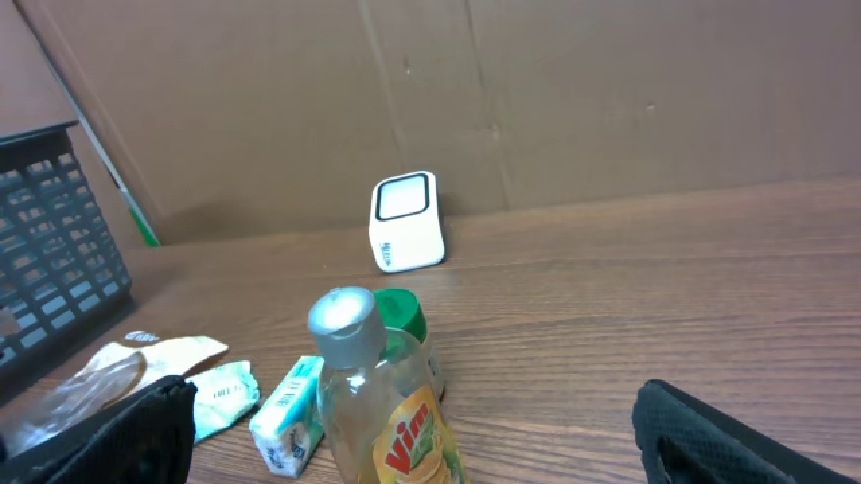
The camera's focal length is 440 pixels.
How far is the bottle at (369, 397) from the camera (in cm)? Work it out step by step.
True span ≈ 5.4 cm
Edges: (320, 415), (430, 375)
Span in the image = sqrt((430 - 320)^2 + (415 - 375)^2) = 117 px
Distance = focal length * true span / span in the image = 440 * 5.4 / 117 = 20.3 cm
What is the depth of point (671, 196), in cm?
54.0
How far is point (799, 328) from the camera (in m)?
0.313
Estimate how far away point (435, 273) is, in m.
0.527
